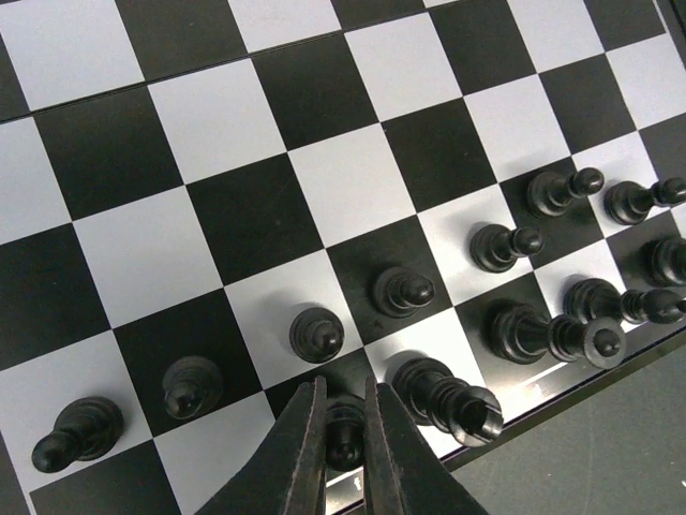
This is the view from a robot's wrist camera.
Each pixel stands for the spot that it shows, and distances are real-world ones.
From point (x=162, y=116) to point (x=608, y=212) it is 0.15 m.
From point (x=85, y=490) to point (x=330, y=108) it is 0.13 m.
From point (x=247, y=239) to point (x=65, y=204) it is 0.05 m.
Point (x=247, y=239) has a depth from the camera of 0.12 m.
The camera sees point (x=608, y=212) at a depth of 0.15 m.
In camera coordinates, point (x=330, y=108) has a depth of 0.13 m.
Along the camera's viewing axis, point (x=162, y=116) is 0.12 m out.
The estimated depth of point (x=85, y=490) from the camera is 0.11 m.
